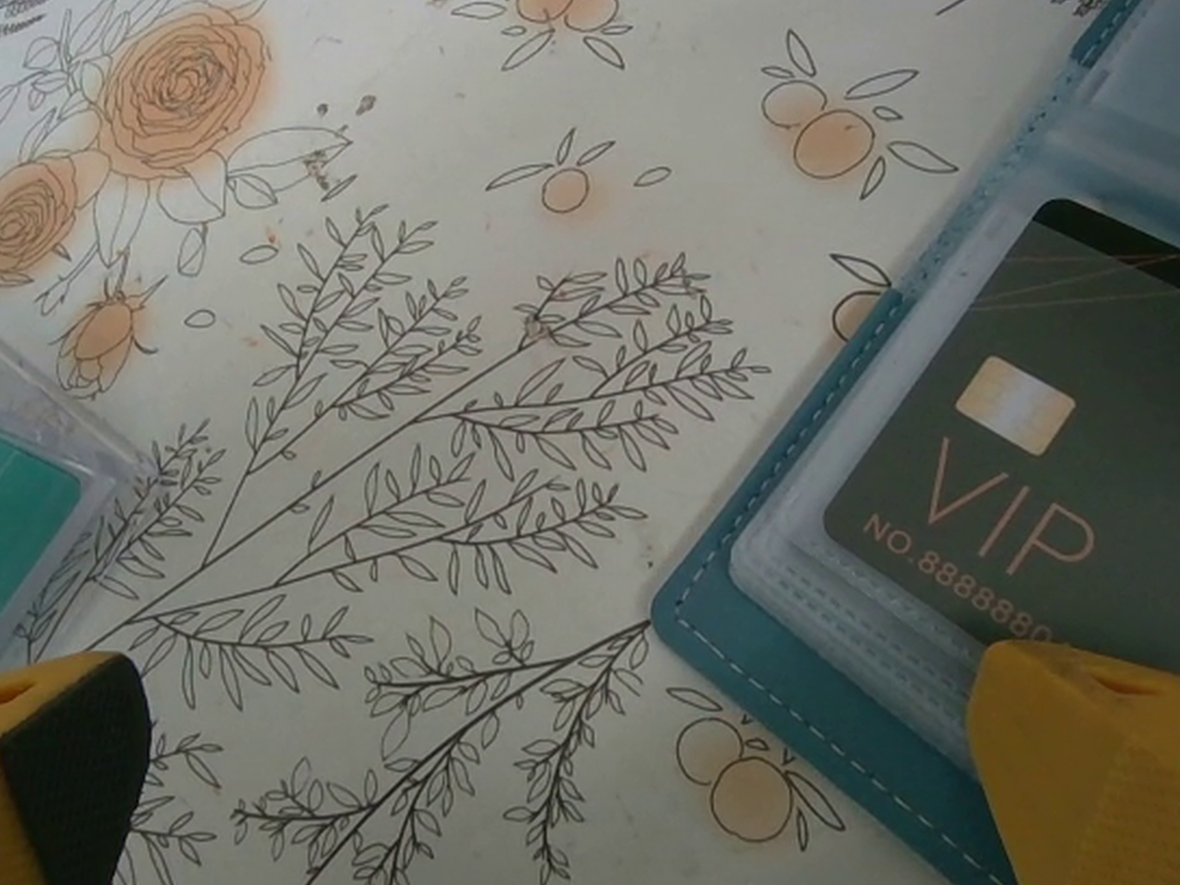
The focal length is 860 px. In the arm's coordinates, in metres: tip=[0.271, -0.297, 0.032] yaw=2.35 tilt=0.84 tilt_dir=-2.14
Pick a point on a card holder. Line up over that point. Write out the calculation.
Card holder: at (801, 653)
Where the gripper would land: (599, 693)
Offset right in the picture ≈ 0.027 m
Offset up in the picture ≈ 0.004 m
Picture right, in the arm's axes = (cos(yaw), sin(yaw)) = (cos(2.35), sin(2.35)) = (-0.703, 0.711)
Picture up, in the arm's axes = (-sin(yaw), cos(yaw)) = (-0.711, -0.703)
Move = offset right × picture right + offset up × picture up = 0.027 × (-0.703, 0.711) + 0.004 × (-0.711, -0.703) = (-0.022, 0.016) m
Target = tip + move = (0.271, -0.297) + (-0.022, 0.016) = (0.249, -0.281) m
Distance to move = √((-0.022)² + 0.016²) = 0.027 m
Already lined up (within 0.02 m)? 0.027 ≥ 0.02, so no
